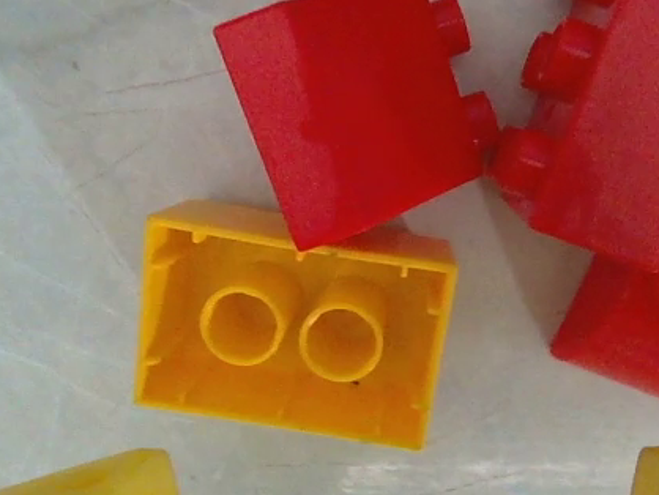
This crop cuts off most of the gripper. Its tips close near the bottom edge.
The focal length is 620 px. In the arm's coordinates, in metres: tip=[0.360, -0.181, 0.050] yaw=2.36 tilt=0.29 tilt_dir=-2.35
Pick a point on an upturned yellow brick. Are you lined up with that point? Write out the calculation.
Upturned yellow brick: at (295, 347)
Going straight down, the gripper lands at: (404, 464)
Error right in the picture ≈ -0.018 m
Error up in the picture ≈ 0.017 m
Picture right, in the arm's axes = (cos(yaw), sin(yaw)) = (cos(2.36), sin(2.36)) = (-0.710, 0.704)
Picture up, in the arm's axes = (-sin(yaw), cos(yaw)) = (-0.704, -0.710)
Move = error right × picture right + error up × picture up = -0.018 × (-0.710, 0.704) + 0.017 × (-0.704, -0.710) = (0.001, -0.025) m
New position = tip + move = (0.360, -0.181) + (0.001, -0.025) = (0.361, -0.206) m
Distance to move = √(0.001² + (-0.025)²) = 0.025 m
Lined up (within 0.02 m)? 0.025 ≥ 0.02, so no
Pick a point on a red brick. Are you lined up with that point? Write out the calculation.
Red brick: at (353, 106)
Going straight down, the gripper lands at: (404, 464)
Error right in the picture ≈ -0.006 m
Error up in the picture ≈ 0.056 m
Picture right, in the arm's axes = (cos(yaw), sin(yaw)) = (cos(2.36), sin(2.36)) = (-0.710, 0.704)
Picture up, in the arm's axes = (-sin(yaw), cos(yaw)) = (-0.704, -0.710)
Move = error right × picture right + error up × picture up = -0.006 × (-0.710, 0.704) + 0.056 × (-0.704, -0.710) = (-0.035, -0.044) m
New position = tip + move = (0.360, -0.181) + (-0.035, -0.044) = (0.325, -0.225) m
Distance to move = √((-0.035)² + (-0.044)²) = 0.056 m
Lined up (within 0.02 m)? 0.056 ≥ 0.02, so no
